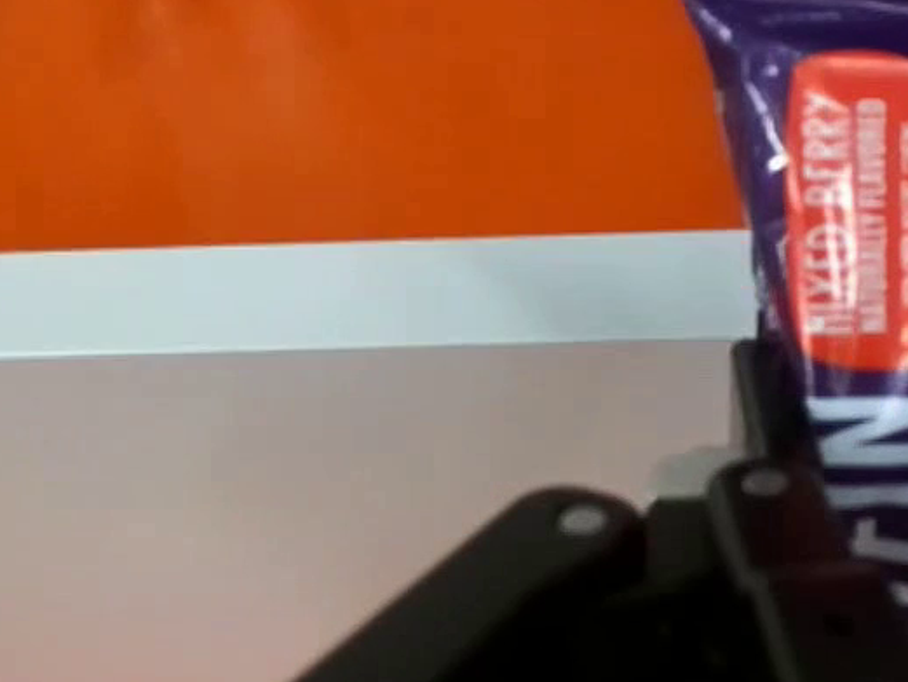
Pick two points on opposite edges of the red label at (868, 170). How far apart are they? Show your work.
Physical size ≈ 3.7 cm
Edge pixels: (867, 52), (872, 370)
Size in the image = √((872 - 867)² + (370 - 52)²) = 318 px
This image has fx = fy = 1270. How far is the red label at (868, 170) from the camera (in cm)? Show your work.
Depth = focal length × physical size / size in the image = 1270 × 3.7 / 318 = 14.8 cm
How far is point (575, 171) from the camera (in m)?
0.556
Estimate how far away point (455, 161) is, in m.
0.563
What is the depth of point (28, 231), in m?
0.552
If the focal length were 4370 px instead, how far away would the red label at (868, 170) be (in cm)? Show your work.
Depth = focal length × physical size / size in the image = 4370 × 3.7 / 318 = 50.8 cm
